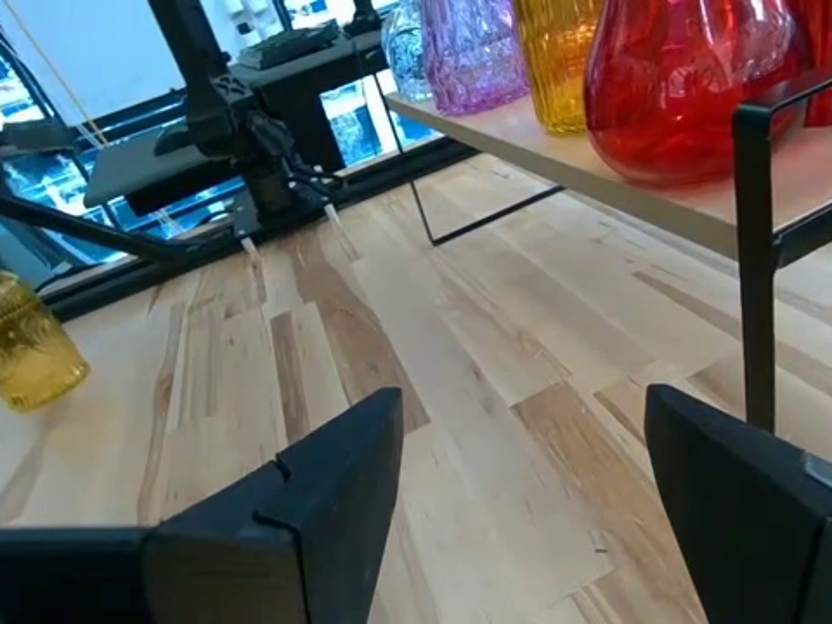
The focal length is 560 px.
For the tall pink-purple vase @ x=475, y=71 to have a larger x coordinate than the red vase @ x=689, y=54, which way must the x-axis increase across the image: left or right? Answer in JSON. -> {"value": "left"}
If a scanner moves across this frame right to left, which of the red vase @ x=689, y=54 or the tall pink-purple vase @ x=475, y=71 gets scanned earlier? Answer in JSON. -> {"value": "the red vase"}
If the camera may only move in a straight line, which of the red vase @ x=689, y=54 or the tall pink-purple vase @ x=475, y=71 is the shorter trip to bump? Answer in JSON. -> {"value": "the red vase"}
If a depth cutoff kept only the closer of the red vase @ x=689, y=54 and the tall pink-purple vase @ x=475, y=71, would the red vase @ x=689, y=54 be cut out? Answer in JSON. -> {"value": "no"}
